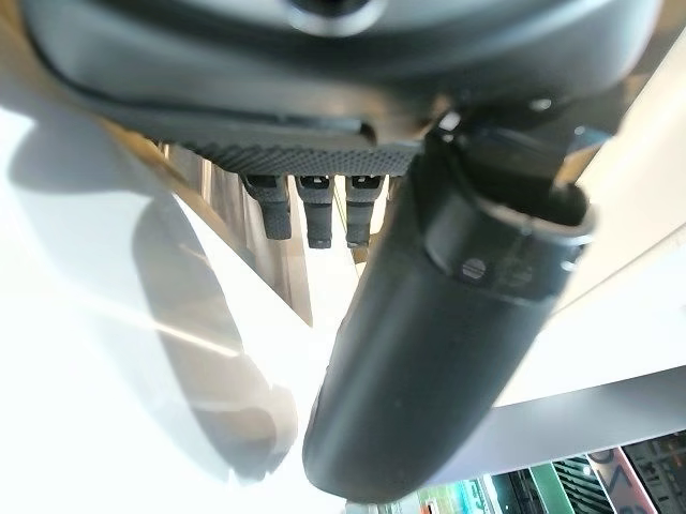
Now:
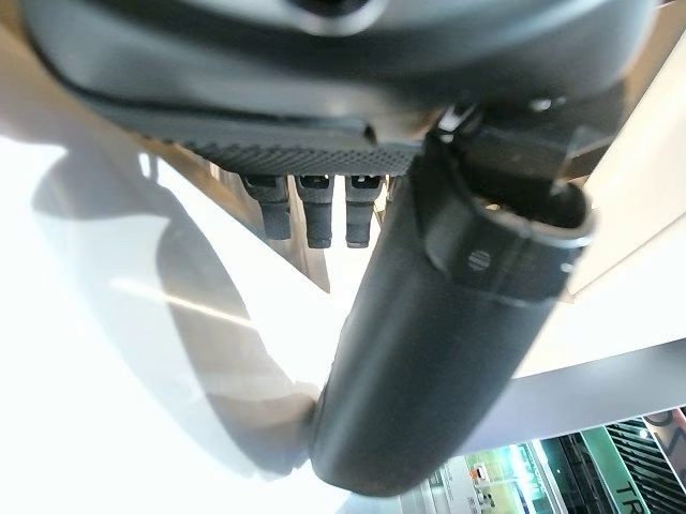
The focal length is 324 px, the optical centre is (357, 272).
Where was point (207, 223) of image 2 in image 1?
[227, 274]
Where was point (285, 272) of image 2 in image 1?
[285, 317]
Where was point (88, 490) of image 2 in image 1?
out of view
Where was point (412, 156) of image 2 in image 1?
on the gripper
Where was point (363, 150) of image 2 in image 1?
on the gripper
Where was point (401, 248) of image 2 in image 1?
on the gripper
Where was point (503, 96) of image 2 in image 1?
on the gripper
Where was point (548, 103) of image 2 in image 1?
on the gripper
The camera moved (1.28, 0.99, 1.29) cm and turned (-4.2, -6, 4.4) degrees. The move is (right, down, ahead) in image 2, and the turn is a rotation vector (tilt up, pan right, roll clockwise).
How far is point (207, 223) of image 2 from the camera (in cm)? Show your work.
Match in image 1: (227, 274)
Lens distortion: small
With the camera's turn undone = (227, 274) rotated by (4.2, 6, -4.4) degrees = (264, 259)
Parallax in x = 264 - 207 = 57 px
Pixels from centre = 264 - 357 = -93 px
Depth = (focal length · move right - pixels from centre · move ahead) / parallax = (324 · 1.28 - (-93) · 1.29) / 57 = (414.72 - (-119.97)) / 57 = 534.69 / 57 = 9.4 cm
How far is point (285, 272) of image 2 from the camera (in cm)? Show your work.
Match in image 1: (285, 317)
Lens distortion: small
With the camera's turn undone = (285, 317) rotated by (4.2, 6, -4.4) degrees = (323, 296)
Parallax in x = 323 - 285 = 38 px
Pixels from centre = 323 - 357 = -34 px
Depth = (focal length · move right - pixels from centre · move ahead) / parallax = (324 · 1.28 - (-34) · 1.29) / 38 = (414.72 - (-43.86)) / 38 = 458.58 / 38 = 12.1 cm
